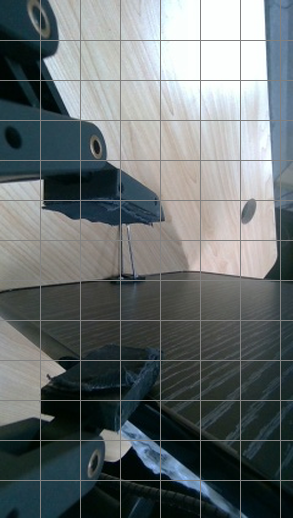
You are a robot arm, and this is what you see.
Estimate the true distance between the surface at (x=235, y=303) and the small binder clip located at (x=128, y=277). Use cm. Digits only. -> 13.7
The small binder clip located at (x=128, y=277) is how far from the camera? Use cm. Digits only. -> 32.6
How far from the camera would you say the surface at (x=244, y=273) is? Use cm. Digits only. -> 58.9
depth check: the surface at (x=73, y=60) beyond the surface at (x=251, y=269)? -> No.
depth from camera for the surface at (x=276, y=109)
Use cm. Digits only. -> 155.9
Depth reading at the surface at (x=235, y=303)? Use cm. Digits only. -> 23.6
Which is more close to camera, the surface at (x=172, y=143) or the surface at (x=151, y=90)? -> surface at (x=151, y=90)
